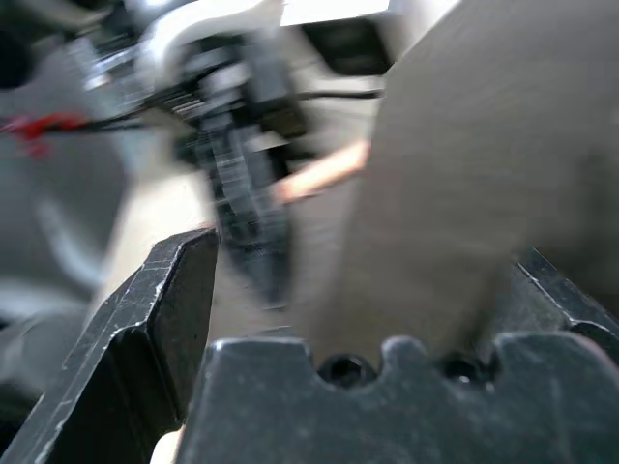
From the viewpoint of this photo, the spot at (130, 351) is 6.0 centimetres away.
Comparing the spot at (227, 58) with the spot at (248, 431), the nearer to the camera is the spot at (248, 431).
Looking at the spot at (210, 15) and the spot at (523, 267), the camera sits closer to the spot at (523, 267).
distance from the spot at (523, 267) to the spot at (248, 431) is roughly 6.9 centimetres
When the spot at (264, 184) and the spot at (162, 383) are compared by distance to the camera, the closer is the spot at (162, 383).
